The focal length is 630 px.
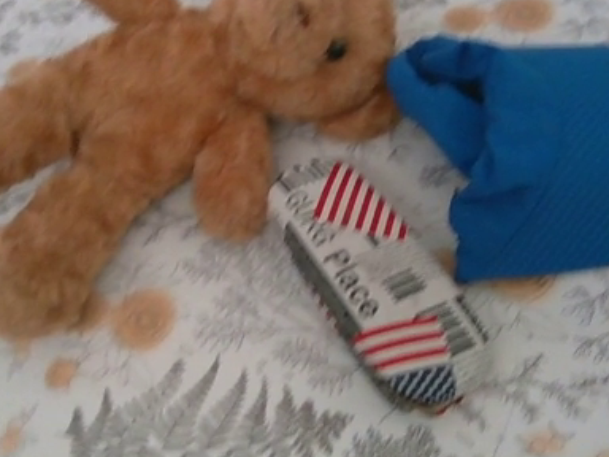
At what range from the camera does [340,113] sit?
40.1 cm

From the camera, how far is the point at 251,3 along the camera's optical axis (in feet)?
1.155

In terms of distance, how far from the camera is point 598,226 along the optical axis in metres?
0.324

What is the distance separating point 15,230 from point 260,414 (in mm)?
171

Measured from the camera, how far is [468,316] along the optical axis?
310 millimetres

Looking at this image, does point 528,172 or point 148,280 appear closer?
point 528,172

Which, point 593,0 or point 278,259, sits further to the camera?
point 593,0

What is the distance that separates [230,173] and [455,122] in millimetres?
132

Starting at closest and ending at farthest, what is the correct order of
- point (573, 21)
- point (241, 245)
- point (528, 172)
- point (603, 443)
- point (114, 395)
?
point (603, 443)
point (528, 172)
point (114, 395)
point (241, 245)
point (573, 21)

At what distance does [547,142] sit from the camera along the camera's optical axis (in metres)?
0.325

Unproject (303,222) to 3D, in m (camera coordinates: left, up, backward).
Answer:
(0.001, 0.003, -0.342)

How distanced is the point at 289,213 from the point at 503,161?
0.384ft

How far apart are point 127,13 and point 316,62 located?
11.9 centimetres

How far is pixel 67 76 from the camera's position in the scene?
0.365 m

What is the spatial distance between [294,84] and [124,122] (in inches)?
4.06

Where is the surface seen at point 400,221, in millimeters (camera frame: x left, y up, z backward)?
(-53, 4, -344)

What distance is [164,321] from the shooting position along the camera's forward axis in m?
0.368

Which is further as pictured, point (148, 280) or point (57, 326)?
point (148, 280)

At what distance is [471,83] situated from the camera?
1.179 ft

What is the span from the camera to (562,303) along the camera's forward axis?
0.325 metres

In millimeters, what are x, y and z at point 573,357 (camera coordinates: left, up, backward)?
(-133, -64, -309)

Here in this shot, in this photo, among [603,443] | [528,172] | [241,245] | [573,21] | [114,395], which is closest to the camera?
[603,443]

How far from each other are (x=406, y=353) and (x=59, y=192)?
8.50 inches
